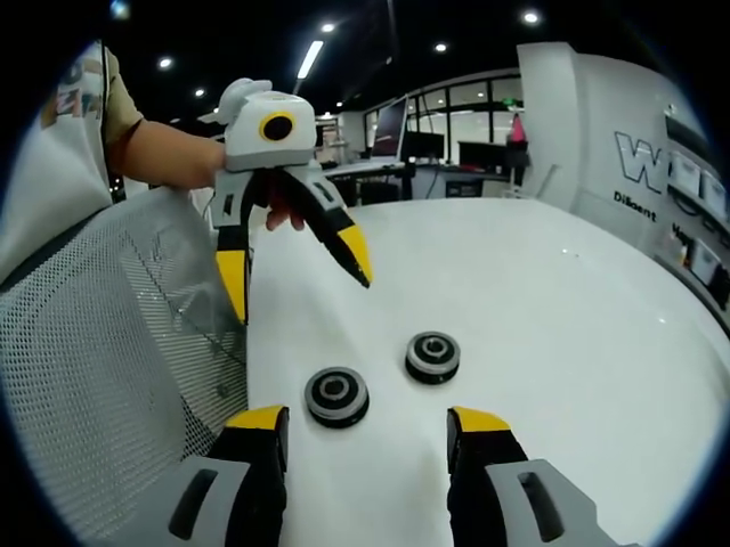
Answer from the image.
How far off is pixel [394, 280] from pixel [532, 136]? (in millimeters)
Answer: 2330
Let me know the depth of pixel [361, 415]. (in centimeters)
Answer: 14.3
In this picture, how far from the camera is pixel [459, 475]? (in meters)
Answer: 0.063
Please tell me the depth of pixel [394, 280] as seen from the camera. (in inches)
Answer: 11.6
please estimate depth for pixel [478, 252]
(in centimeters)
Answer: 36.3
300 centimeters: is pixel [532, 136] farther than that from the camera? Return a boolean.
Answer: False
